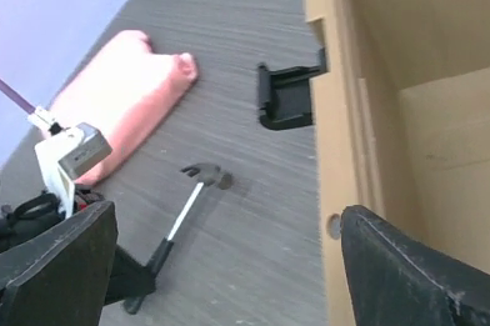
With pixel x growing to the right, is the x of the black latch at (284, 90) minus the x of the silver shaft at (198, 187) positive or negative? Answer: positive
If the gripper and the dark tool handle at (156, 262) were listed in the camera's left-to-right order, would the dark tool handle at (156, 262) come last? Answer: no
Suppose a cable pulls the black latch at (284, 90) and the silver shaft at (198, 187) toward the lens at the same speed. Does the silver shaft at (198, 187) arrive first? Answer: no
Which side of the photo, top or bottom, should a crop start from so that the silver shaft at (198, 187) disappears before the black latch at (284, 90)? Answer: bottom
For someone opposite the camera, to bring the silver shaft at (198, 187) closer to the black latch at (284, 90), should I say move it to your left or right? Answer: left
